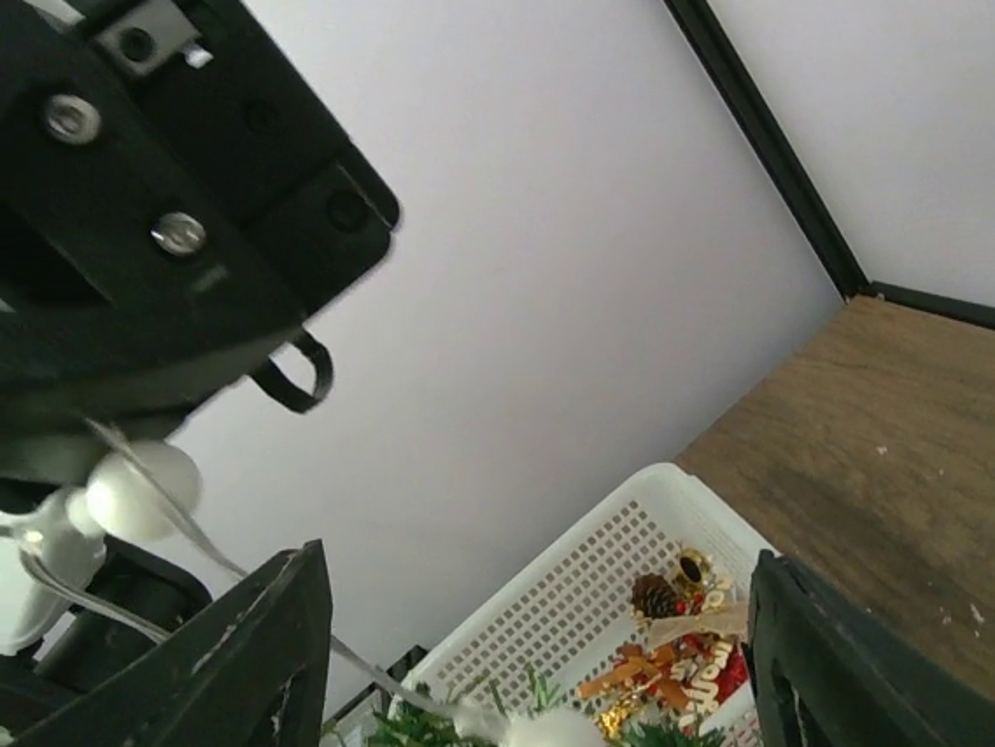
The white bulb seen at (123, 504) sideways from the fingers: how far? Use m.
About 0.070 meters to the left, I think.
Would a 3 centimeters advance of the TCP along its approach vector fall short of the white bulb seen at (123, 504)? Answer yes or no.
No.
